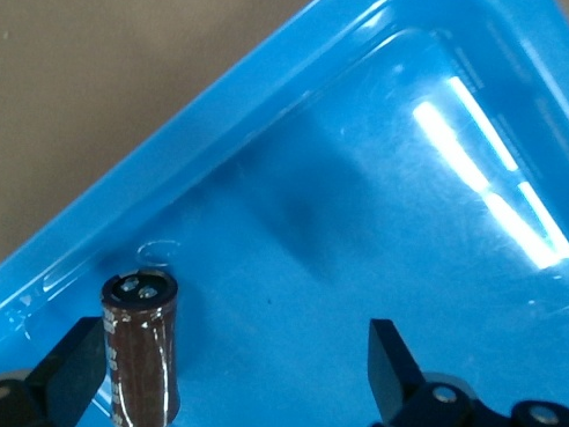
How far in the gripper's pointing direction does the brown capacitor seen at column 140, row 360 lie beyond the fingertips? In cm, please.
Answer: 0.6 centimetres
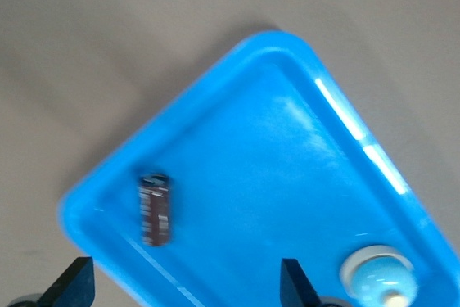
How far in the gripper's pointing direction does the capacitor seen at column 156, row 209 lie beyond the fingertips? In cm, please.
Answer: 11.5 centimetres
